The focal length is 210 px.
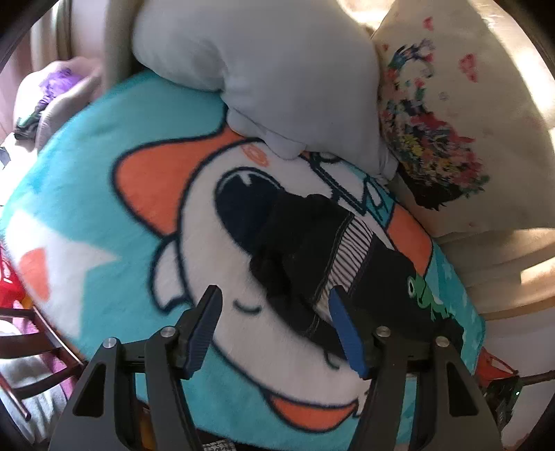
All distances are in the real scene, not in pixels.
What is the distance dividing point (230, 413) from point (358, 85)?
346 millimetres

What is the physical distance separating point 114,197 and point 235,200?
12.1 cm

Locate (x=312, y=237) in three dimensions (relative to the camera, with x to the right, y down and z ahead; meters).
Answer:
(0.035, 0.005, 0.204)

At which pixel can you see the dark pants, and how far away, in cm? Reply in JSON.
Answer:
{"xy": [312, 250], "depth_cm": 19.9}

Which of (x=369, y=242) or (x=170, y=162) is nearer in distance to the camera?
(x=170, y=162)

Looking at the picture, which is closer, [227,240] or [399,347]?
[399,347]

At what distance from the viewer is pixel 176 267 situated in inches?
6.50

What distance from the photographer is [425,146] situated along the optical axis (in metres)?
0.189

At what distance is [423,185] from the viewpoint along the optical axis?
0.774 feet

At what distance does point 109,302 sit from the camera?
13.3cm

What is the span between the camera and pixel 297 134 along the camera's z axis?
232mm

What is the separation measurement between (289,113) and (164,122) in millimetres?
142

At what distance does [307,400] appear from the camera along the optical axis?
6.72 inches

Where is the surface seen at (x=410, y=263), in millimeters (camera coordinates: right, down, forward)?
(198, 46, 266)

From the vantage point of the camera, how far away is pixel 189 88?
22.5 centimetres

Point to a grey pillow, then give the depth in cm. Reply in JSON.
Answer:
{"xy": [278, 69], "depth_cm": 16.1}

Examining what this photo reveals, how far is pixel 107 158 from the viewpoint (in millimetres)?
158

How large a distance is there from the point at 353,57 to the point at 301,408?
14.15 inches

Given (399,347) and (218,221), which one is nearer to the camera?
(399,347)

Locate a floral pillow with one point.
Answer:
[451,132]

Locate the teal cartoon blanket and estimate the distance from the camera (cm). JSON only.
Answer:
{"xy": [104, 180], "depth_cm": 15.3}
